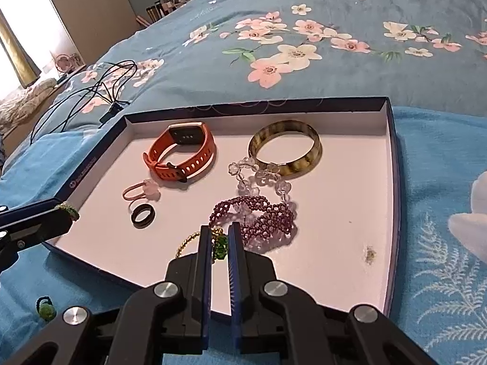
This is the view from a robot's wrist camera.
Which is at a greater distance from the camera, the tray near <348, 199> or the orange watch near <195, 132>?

Of the two, the tray near <348, 199> and the orange watch near <195, 132>, the farther is the orange watch.

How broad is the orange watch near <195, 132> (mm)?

Edge to edge, the orange watch near <195, 132> spans 66 mm.

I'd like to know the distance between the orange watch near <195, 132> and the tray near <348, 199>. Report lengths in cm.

Taking depth into account, the orange watch near <195, 132> and the tray near <348, 199> are 15.7 cm apart.

